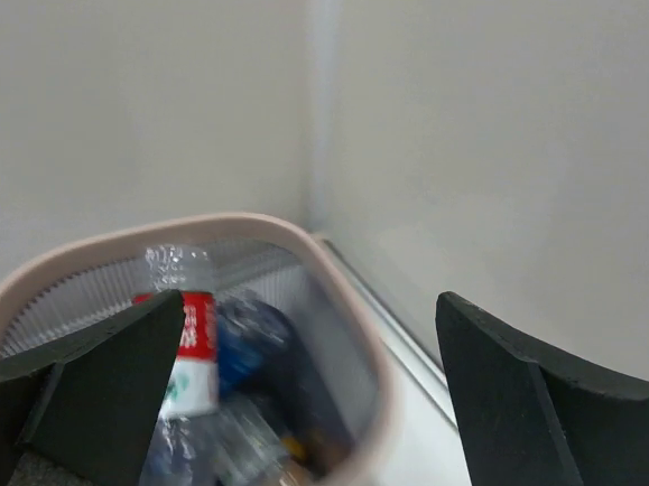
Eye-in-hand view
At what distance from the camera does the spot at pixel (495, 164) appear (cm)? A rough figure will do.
44 cm.
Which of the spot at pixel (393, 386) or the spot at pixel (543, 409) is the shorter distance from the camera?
The spot at pixel (543, 409).
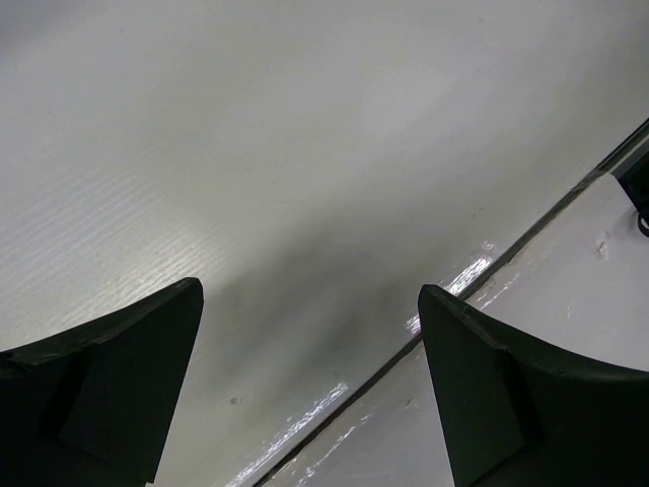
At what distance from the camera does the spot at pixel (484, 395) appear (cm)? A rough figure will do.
9 cm.
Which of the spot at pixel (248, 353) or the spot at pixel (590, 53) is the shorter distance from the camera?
The spot at pixel (248, 353).
